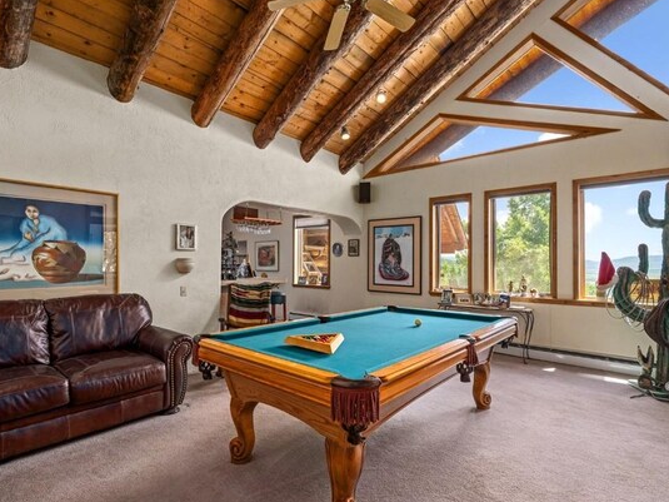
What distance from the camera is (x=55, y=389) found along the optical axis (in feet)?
7.78

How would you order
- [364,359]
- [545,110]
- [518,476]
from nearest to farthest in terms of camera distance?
[364,359], [518,476], [545,110]

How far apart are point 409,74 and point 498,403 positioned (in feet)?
14.4

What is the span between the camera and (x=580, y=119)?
196 inches

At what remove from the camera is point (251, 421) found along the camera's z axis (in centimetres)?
236

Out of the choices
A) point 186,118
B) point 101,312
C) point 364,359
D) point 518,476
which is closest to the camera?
point 364,359

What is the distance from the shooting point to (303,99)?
446 centimetres

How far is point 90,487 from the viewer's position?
2040 mm

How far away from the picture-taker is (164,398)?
3.01m

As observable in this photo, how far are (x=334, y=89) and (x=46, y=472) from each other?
4981mm

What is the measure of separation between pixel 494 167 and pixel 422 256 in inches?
68.0

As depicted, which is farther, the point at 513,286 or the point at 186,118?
the point at 513,286

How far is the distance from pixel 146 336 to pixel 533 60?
19.9 ft

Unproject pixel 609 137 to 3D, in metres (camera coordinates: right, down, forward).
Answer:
(3.40, -1.41, 4.80)

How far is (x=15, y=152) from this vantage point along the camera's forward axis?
304 centimetres

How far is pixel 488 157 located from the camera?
5.63m

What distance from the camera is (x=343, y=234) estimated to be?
736 centimetres

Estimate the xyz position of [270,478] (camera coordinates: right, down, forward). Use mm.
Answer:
(-399, 1406, 2191)

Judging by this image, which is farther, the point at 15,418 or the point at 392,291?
the point at 392,291

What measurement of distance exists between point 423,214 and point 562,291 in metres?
2.25

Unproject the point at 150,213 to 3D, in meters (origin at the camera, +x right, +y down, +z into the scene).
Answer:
(-2.06, -0.42, 3.93)

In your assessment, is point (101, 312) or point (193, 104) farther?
point (193, 104)

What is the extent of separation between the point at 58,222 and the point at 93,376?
63.4 inches
